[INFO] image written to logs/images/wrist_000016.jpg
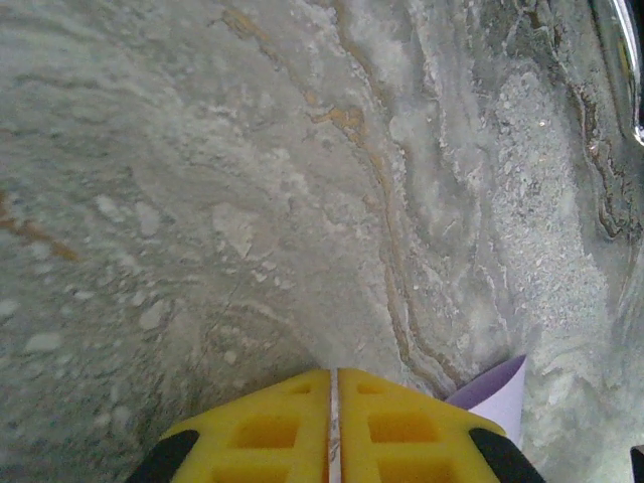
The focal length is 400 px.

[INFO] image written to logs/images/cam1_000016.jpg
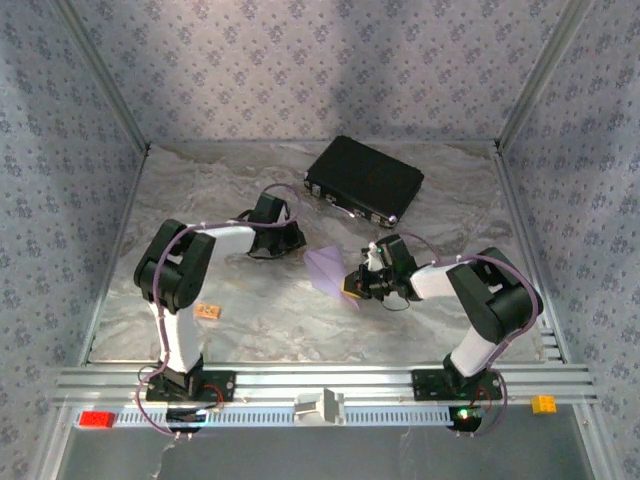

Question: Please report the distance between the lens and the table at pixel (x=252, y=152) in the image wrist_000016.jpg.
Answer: 2.9 inches.

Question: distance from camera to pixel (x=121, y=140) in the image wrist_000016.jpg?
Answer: 2.4 inches.

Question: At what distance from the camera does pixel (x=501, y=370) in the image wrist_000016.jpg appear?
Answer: 5.7 inches.

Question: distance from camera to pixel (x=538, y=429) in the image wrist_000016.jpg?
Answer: 7.1 inches.

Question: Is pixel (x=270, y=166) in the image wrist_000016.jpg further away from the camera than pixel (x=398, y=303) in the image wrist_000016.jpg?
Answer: No.

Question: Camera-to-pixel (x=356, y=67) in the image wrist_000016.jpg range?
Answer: 3.3 inches.

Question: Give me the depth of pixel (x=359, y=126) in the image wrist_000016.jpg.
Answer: 3.5 inches.

